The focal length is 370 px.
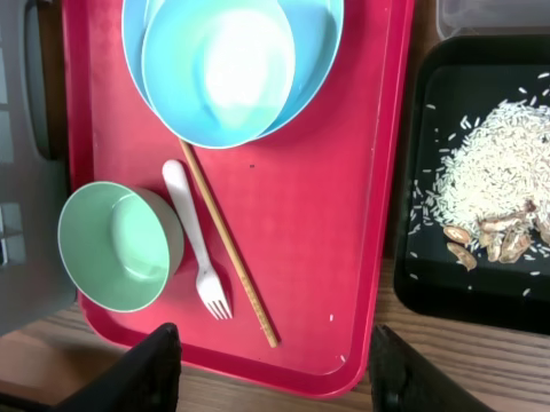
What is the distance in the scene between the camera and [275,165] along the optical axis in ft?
1.037

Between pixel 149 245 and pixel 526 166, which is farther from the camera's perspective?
pixel 149 245

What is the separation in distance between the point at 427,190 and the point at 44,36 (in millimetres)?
380

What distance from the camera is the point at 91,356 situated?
42.8 cm

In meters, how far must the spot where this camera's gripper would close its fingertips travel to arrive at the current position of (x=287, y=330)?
0.260

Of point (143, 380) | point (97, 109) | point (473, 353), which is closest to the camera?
point (143, 380)

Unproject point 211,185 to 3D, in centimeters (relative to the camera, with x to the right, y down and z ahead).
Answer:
(-5.8, -1.8, 33.7)

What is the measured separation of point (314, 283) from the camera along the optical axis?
325 mm

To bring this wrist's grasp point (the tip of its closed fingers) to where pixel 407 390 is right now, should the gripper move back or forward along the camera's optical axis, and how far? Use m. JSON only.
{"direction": "back", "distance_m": 0.026}

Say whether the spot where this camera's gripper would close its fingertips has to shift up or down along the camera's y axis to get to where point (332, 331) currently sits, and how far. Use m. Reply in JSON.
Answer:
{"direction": "down", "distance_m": 0.076}

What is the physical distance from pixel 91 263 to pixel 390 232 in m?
0.279

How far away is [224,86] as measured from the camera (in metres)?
0.313

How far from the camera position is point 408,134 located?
282 mm

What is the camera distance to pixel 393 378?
76mm

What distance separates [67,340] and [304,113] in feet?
1.249

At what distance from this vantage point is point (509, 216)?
0.262 m

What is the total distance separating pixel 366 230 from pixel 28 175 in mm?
316

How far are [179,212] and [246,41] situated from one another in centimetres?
16.0

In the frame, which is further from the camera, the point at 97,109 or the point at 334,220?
the point at 97,109

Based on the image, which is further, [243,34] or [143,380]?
[243,34]

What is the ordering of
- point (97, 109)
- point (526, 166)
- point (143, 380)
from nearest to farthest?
point (143, 380), point (526, 166), point (97, 109)

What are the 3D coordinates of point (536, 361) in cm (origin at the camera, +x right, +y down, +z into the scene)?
(20.2, 12.0, 28.6)

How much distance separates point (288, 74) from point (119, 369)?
0.266m

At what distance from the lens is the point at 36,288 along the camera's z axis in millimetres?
370

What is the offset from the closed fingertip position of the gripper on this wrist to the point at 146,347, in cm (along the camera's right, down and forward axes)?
(-2.6, -0.5, -1.8)

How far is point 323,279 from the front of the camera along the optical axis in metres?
0.322

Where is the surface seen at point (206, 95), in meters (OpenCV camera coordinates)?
(-0.059, -0.095, 0.319)
